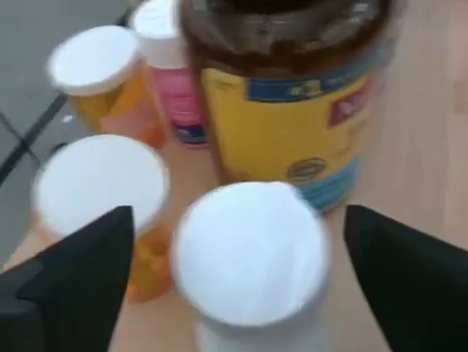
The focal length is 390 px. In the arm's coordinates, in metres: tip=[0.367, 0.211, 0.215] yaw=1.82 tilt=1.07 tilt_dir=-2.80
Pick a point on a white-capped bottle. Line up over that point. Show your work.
White-capped bottle: at (248, 255)
Spot straight below the gripper: (242, 225)
Gap right in the picture: about 0.002 m
Gap up in the picture: about -0.014 m
Picture right, in the arm's axes = (cos(yaw), sin(yaw)) = (cos(1.82), sin(1.82)) = (-0.247, 0.969)
Picture up, in the arm's axes = (-sin(yaw), cos(yaw)) = (-0.969, -0.247)
Move = gap right * picture right + gap up * picture up = 0.002 * (-0.247, 0.969) + (-0.014) * (-0.969, -0.247) = (0.013, 0.005) m
New position = tip + move = (0.367, 0.211) + (0.013, 0.005) = (0.380, 0.216) m
Length of the move = sqrt(0.013^2 + 0.005^2) = 0.014 m
Lined up to begin with (within 0.02 m)? 0.014 < 0.02, so yes
